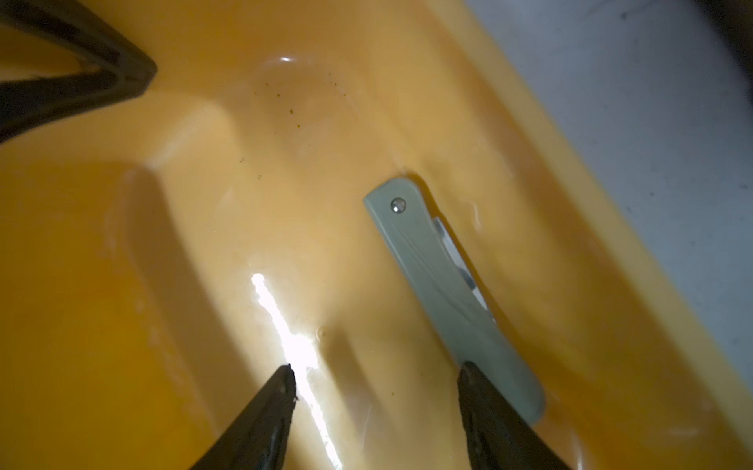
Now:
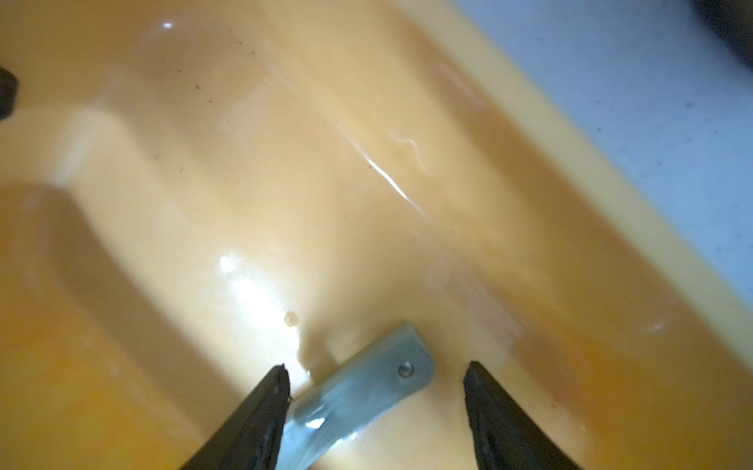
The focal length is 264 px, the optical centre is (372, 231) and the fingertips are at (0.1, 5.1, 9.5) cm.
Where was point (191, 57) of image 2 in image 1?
[293, 87]
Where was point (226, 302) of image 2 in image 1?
[266, 298]
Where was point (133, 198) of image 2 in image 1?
[209, 192]
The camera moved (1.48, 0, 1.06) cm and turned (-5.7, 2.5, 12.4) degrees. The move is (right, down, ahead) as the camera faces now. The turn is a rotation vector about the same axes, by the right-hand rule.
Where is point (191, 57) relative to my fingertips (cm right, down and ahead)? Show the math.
Same point in image 1: (293, 87)
Lens distortion: small
Corrected for the turn = (293, 87) rotated by (5.7, -2.5, -12.4) degrees = (241, 72)
Disparity in x = 241 - 191 = 50 px
Pixels from centre = 241 - 372 = -131 px
Depth = (focal length * move right - pixels from centre * move ahead) / disparity = (264 * 1.48 - (-131) * 1.06) / 50 = (390.72 - (-138.86)) / 50 = 529.58 / 50 = 10.6 cm
Right of the camera ~ -7.3 cm
Down from the camera ~ -6.5 cm
From the fingertips = (right, down, depth) - fingertips = (-7.3, -6.5, 10.6) - (0.1, 5.1, 9.5) = (-7.4, -11.6, 1.1) cm
If I closed now, would that point be between the fingertips? no
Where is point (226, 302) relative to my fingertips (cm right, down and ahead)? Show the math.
Same point in image 1: (266, 298)
Lens distortion: small
Corrected for the turn = (266, 298) rotated by (5.7, -2.5, -12.4) degrees = (269, 294)
Disparity in x = 269 - 226 = 43 px
Pixels from centre = 269 - 372 = -103 px
Depth = (focal length * move right - pixels from centre * move ahead) / disparity = (264 * 1.48 - (-103) * 1.06) / 43 = (390.72 - (-109.18)) / 43 = 499.9 / 43 = 11.6 cm
Right of the camera ~ -6.4 cm
Down from the camera ~ 2.9 cm
From the fingertips = (right, down, depth) - fingertips = (-6.4, 2.9, 11.6) - (0.1, 5.1, 9.5) = (-6.5, -2.2, 2.1) cm
If I closed now, would that point be between the fingertips? no
